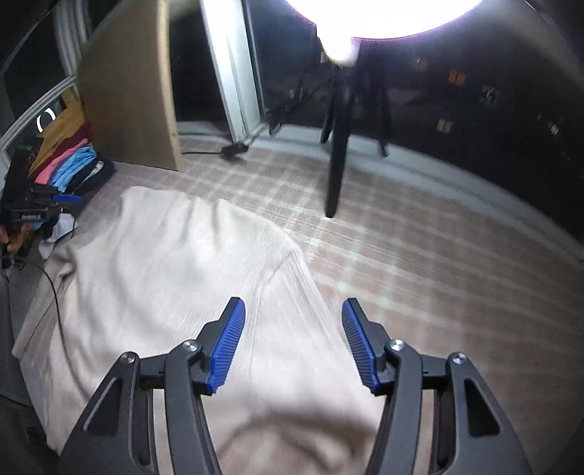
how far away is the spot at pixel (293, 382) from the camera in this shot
17.5 cm
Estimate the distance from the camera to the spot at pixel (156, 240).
27.5 cm
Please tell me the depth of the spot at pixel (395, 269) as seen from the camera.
22.2 cm
